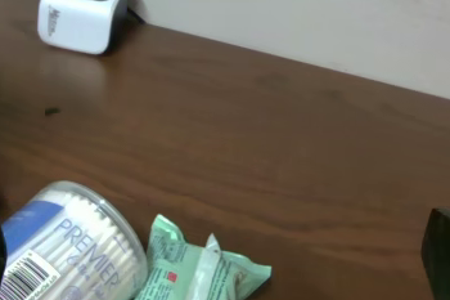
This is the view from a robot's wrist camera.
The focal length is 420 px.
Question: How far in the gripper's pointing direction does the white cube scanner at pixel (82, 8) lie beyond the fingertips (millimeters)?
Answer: About 415 millimeters along the axis.

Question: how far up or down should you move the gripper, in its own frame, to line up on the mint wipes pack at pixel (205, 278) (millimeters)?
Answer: For the arm to point straight at the mint wipes pack at pixel (205, 278), its up/down shift in the gripper frame is 125 millimeters down.

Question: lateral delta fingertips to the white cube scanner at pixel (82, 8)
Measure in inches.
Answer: Roughly 6 inches left for the white cube scanner at pixel (82, 8).

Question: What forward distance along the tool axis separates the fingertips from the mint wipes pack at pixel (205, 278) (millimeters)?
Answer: About 104 millimeters.

